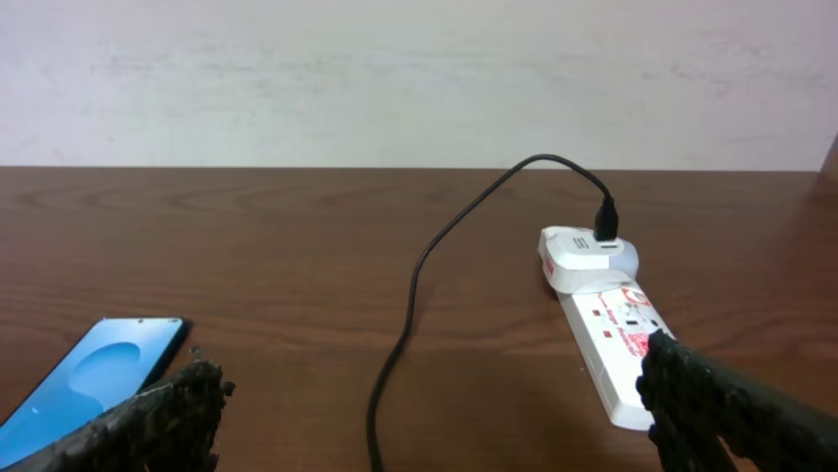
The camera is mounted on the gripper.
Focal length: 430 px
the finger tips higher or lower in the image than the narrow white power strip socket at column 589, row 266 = lower
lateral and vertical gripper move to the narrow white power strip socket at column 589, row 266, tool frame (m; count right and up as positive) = [0.133, -0.087]
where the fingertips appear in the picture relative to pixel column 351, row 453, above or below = above
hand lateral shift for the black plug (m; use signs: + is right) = 0.149
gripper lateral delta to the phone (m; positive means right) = -0.214
